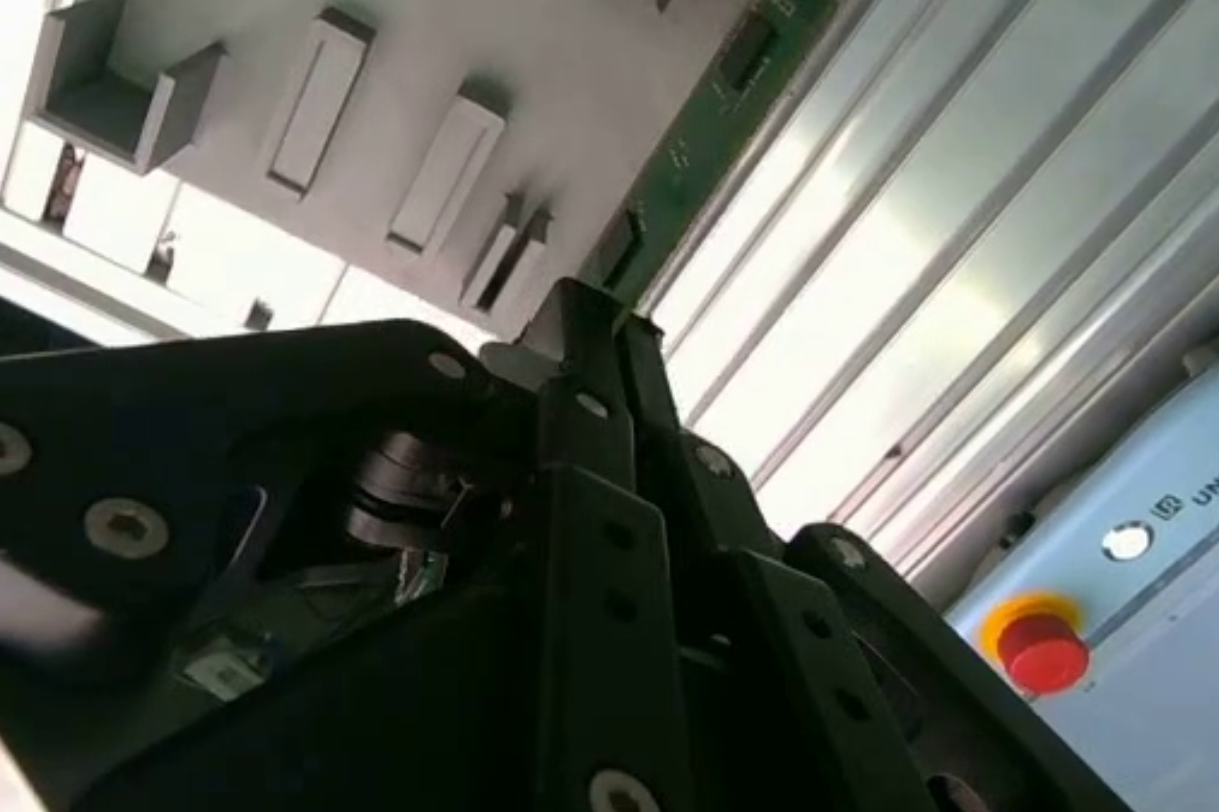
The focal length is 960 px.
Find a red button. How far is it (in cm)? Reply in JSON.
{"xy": [1046, 658], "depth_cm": 34.3}
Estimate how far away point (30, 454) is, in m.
0.074
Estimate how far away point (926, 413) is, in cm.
36.3
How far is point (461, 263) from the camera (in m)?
0.330
